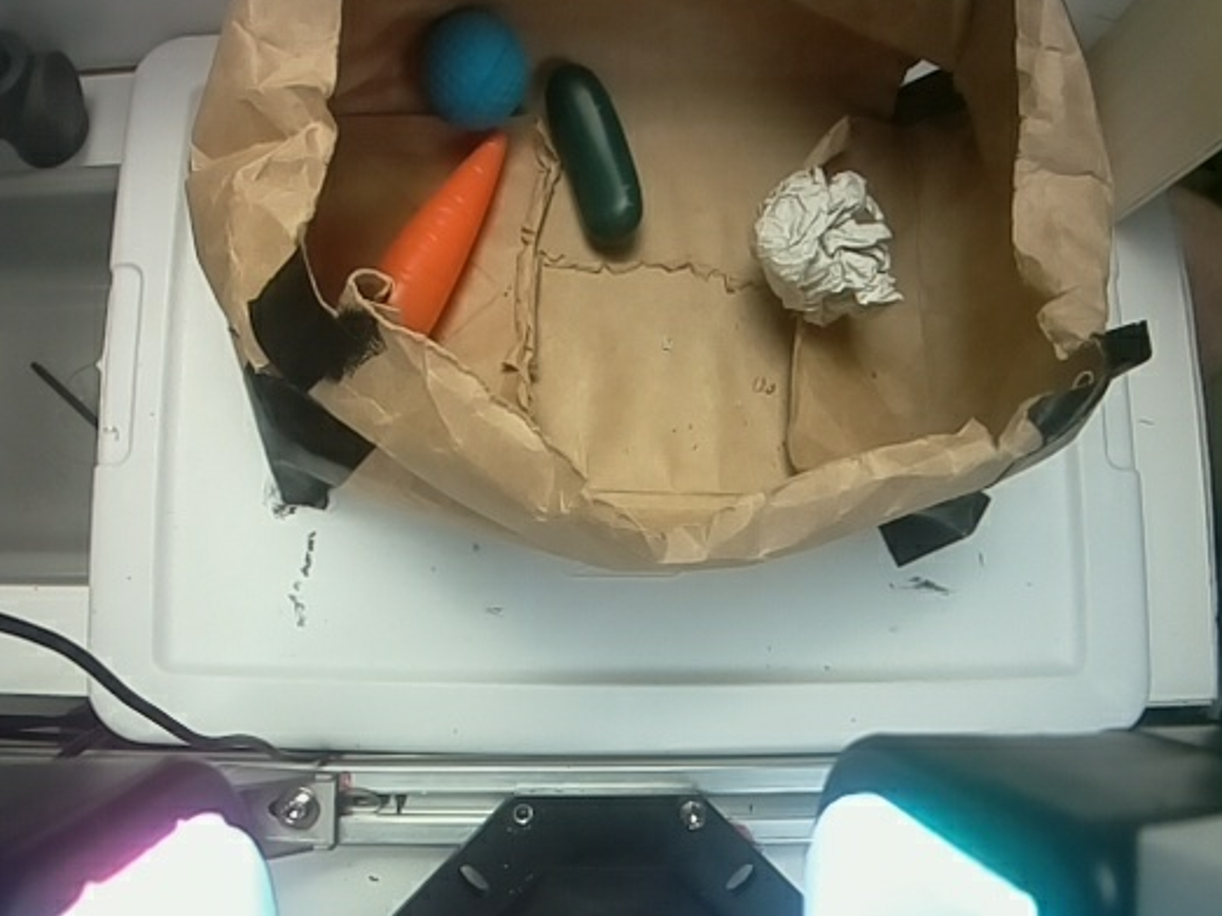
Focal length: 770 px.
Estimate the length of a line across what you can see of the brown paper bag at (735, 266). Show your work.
True size ≈ 23.2 cm
Edge pixels: (204, 266), (1108, 266)
Size in the image = 1108 − 204 = 904 px
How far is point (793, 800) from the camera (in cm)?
27.8
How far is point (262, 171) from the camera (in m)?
0.191
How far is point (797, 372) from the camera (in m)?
0.290
